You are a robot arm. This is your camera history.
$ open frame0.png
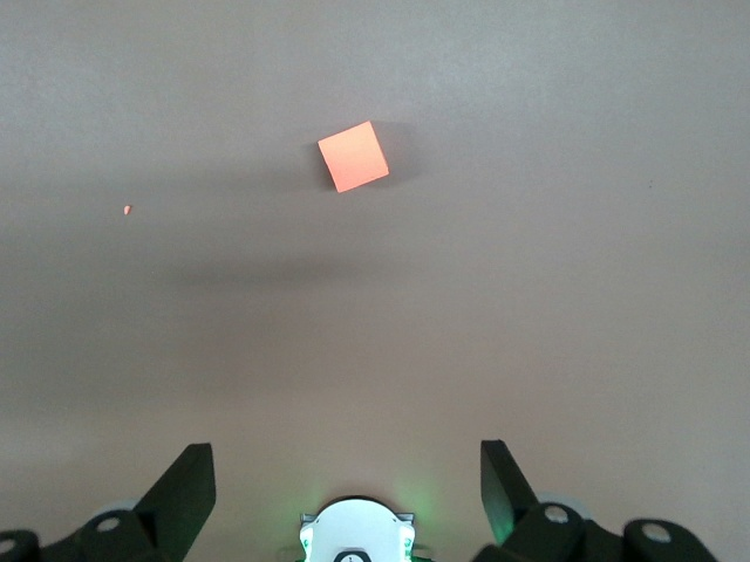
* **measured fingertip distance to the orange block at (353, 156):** 0.391 m.
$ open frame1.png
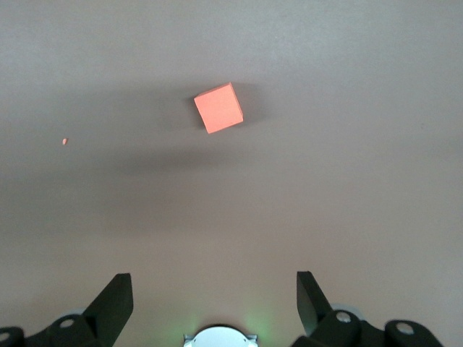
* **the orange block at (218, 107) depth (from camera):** 0.445 m.
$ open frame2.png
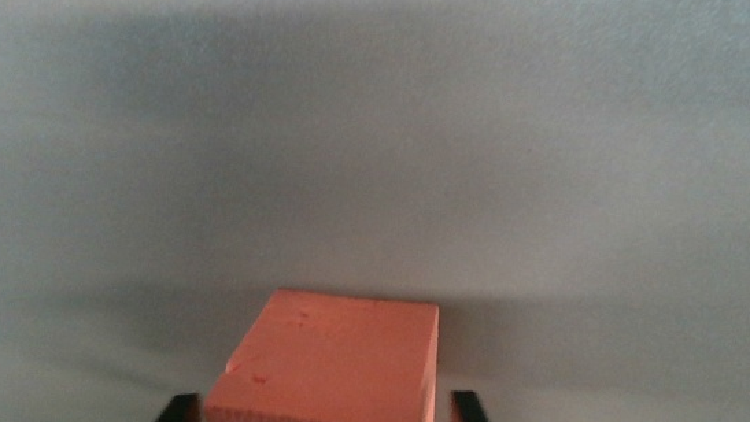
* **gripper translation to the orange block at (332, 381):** 0.003 m right / 0.018 m up / 0.020 m back.
